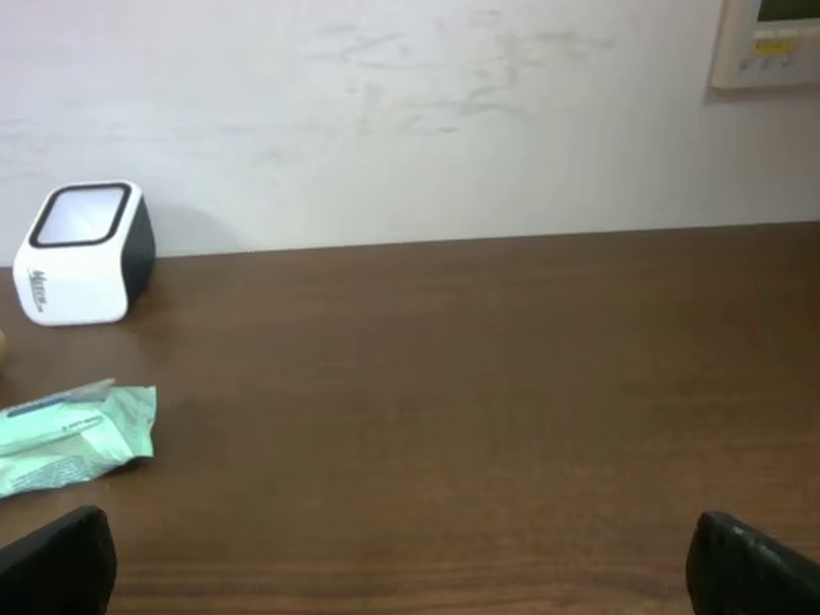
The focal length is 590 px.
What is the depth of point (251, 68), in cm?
54.1
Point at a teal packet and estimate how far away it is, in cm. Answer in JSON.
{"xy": [42, 445], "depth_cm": 32.6}
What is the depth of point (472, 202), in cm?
61.7
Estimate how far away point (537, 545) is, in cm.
29.2
